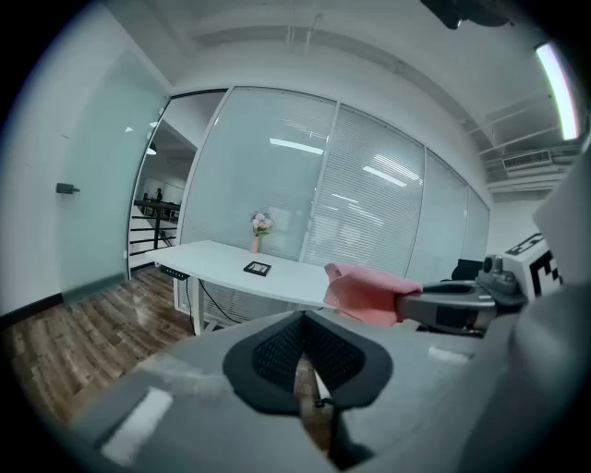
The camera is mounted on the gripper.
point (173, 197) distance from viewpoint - 251.4 centimetres
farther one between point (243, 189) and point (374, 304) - Point (243, 189)
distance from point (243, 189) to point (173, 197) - 288.6 centimetres
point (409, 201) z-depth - 114.1 centimetres
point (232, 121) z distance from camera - 99.7 centimetres
